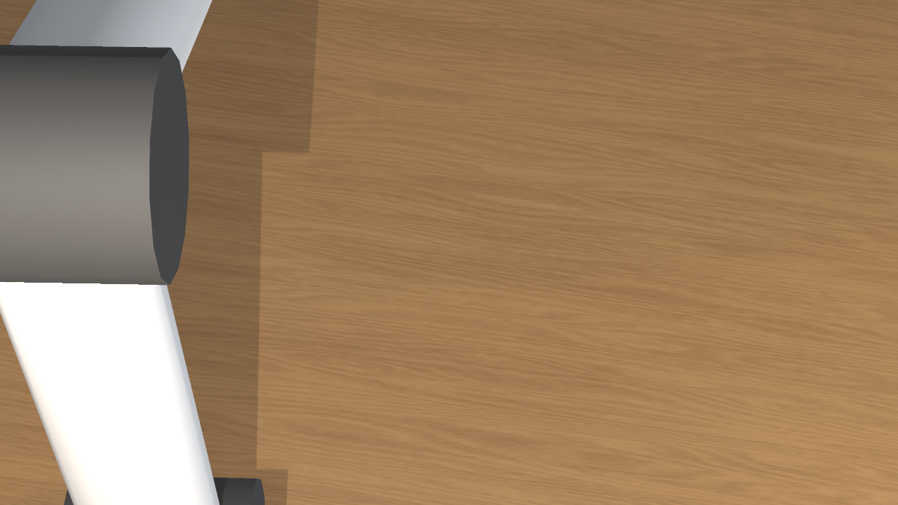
From this vantage point, how far off is point 237,107?
1.37 metres
checking depth order, point 152,231 or point 848,355 nearer the camera?
point 152,231
Camera-to-point 886,116 range?
1.36 metres
